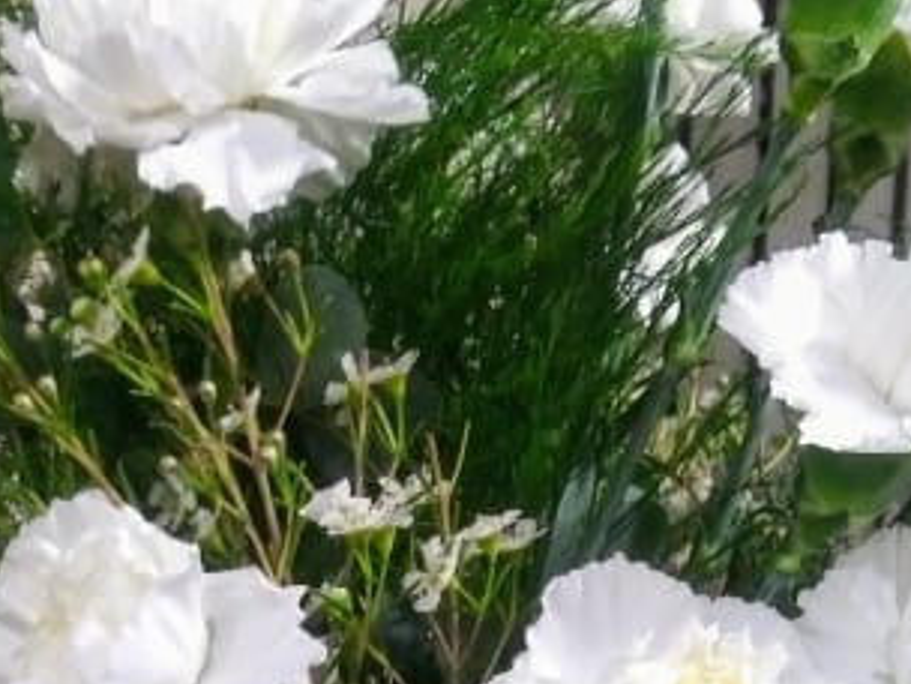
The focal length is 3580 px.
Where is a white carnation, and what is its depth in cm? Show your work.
Pixel: (214, 70)
Opposite edges: (4, 52), (424, 97)
Span in the image = √((424 − 4)² + (97 − 52)²) = 422 px
True span ≈ 6.4 cm
Distance = focal length × true span / span in the image = 3580 × 6.4 / 422 = 54.3 cm
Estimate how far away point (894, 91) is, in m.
0.598
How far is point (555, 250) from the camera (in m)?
0.616
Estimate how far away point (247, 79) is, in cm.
54.4
